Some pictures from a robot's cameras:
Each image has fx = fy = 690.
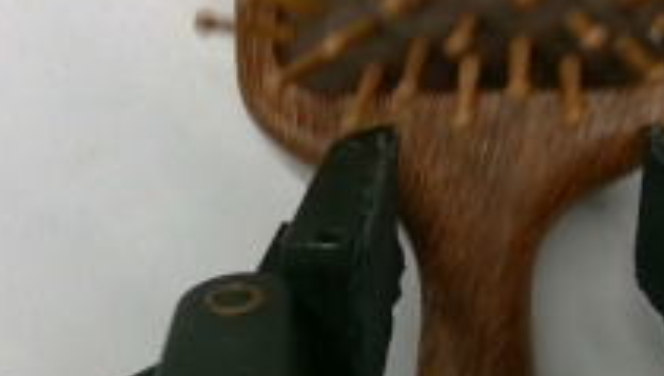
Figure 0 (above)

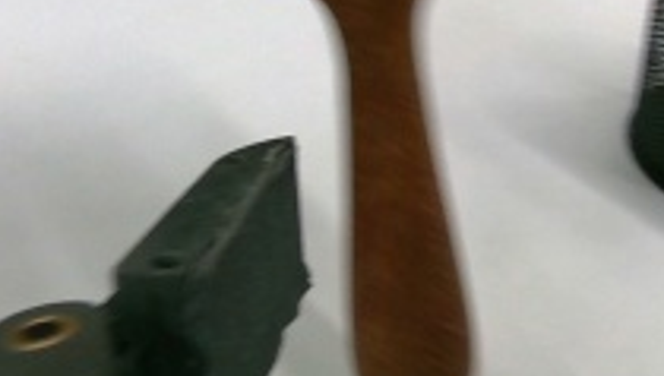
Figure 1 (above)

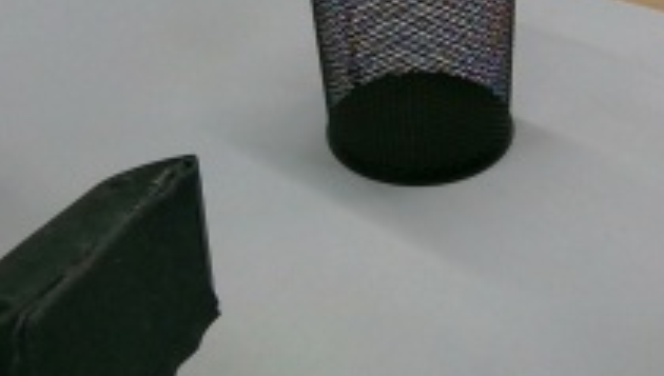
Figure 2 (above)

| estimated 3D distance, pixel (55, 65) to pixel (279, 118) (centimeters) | 13.8 |
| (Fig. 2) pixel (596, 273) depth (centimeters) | 23.2 |
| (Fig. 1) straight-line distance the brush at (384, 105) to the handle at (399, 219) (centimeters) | 2.5 |
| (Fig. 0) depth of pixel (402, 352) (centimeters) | 10.5 |
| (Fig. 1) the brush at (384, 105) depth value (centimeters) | 14.4 |
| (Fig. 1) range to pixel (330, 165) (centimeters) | 28.6 |
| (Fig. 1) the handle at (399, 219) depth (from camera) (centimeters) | 15.0 |
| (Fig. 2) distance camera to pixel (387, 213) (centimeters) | 26.9 |
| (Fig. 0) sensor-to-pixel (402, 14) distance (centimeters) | 9.5 |
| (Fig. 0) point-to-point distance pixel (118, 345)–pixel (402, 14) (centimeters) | 8.2 |
